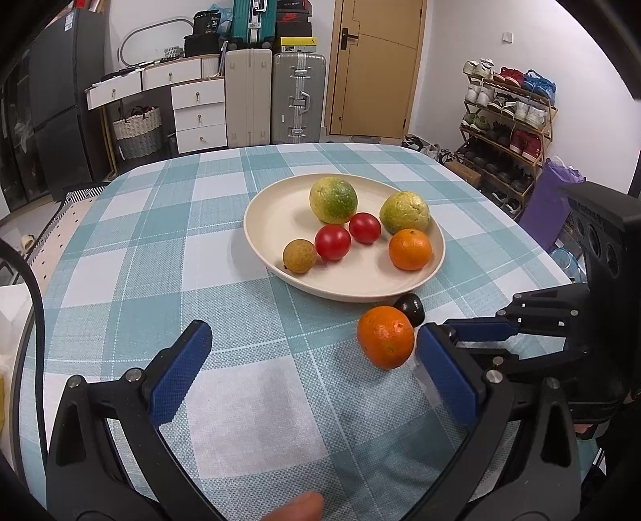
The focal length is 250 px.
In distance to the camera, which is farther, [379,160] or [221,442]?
[379,160]

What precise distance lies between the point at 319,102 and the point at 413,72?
1293 mm

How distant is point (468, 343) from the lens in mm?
161

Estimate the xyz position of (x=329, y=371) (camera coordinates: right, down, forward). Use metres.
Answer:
(0.010, 0.078, 0.147)

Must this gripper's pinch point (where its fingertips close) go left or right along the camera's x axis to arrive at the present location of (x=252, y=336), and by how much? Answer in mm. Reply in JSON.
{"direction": "left", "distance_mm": 43}

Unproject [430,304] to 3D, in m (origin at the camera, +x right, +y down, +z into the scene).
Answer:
(0.100, 0.046, 0.193)

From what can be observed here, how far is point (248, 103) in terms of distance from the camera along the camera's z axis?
4.325 feet

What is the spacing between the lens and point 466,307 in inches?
7.51

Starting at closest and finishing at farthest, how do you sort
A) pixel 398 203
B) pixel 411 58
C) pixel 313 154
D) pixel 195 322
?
1. pixel 195 322
2. pixel 398 203
3. pixel 313 154
4. pixel 411 58

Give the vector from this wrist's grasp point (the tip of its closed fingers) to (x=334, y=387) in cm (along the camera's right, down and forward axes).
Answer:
(1.3, 5.1, 0.8)

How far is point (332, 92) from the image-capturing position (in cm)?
183.7

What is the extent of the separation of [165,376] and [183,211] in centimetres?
25.1

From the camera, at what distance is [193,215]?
0.265 meters

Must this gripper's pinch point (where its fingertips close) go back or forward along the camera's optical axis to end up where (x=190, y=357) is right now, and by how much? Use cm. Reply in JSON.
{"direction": "back", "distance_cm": 4.6}

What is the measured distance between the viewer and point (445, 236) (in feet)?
0.889

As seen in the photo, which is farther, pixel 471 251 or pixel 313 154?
pixel 313 154

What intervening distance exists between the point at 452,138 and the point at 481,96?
0.684 metres

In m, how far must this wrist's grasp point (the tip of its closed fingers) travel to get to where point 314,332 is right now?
0.045

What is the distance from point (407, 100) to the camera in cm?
203.9

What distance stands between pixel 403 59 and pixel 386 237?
2.458 meters

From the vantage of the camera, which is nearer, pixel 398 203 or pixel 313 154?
pixel 398 203

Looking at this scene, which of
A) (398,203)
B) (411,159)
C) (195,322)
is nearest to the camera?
(195,322)

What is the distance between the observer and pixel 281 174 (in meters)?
0.356

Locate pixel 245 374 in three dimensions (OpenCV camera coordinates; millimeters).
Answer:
(-44, 79, 140)

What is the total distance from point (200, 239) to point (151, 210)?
111mm

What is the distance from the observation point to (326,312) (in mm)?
183

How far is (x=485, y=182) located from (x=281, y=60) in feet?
5.166
